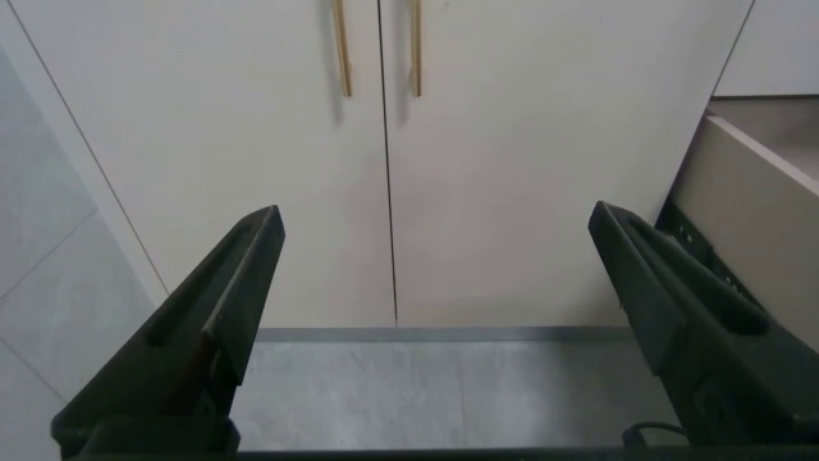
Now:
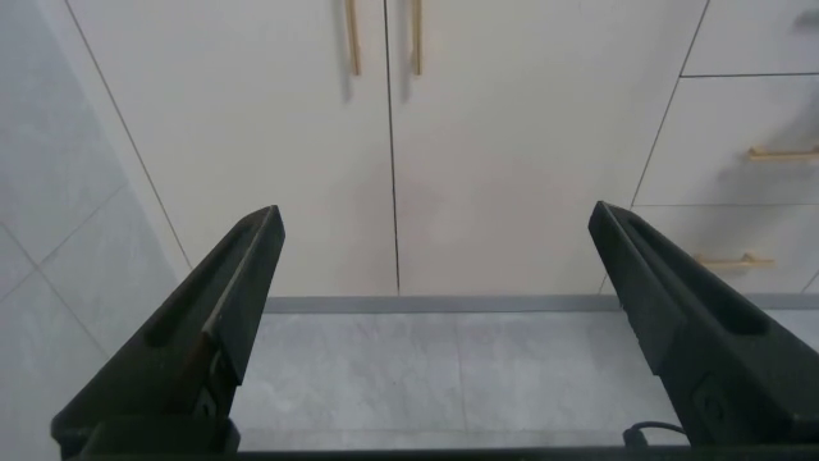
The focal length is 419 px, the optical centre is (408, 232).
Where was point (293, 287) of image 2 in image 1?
[284, 317]
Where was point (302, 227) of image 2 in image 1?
[291, 257]
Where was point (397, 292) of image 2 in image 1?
[394, 322]
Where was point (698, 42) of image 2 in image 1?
[734, 60]
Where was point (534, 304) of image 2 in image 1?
[542, 333]
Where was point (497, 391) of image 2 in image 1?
[502, 431]
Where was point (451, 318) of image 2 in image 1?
[452, 348]
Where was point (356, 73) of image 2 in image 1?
[347, 94]
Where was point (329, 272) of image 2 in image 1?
[321, 303]
